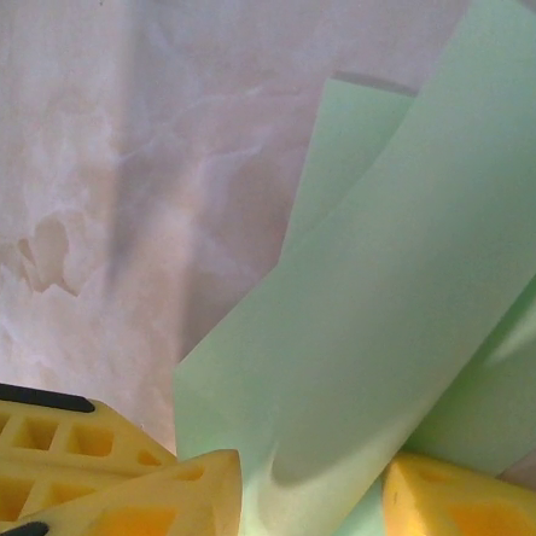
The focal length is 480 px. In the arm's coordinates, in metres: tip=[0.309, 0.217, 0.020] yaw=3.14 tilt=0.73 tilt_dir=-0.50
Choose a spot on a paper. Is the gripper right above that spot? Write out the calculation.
Paper: at (443, 302)
Going straight down, the gripper lands at: (313, 474)
Error right in the image ≈ 0.024 m
Error up in the image ≈ 0.036 m
Image right, in the arm's axes = (cos(yaw), sin(yaw)) = (cos(3.14), sin(3.14)) = (-1.000, 0.002)
Image up, in the arm's axes = (-sin(yaw), cos(yaw)) = (-0.002, -1.000)
Move = error right × image right + error up × image up = 0.024 × (-1.000, 0.002) + 0.036 × (-0.002, -1.000) = (-0.024, -0.036) m
Goal = tip + move = (0.309, 0.217) + (-0.024, -0.036) = (0.285, 0.181) m
Distance to move = √((-0.024)² + (-0.036)²) = 0.043 m
Lined up (within 0.02 m)? 0.043 ≥ 0.02, so no
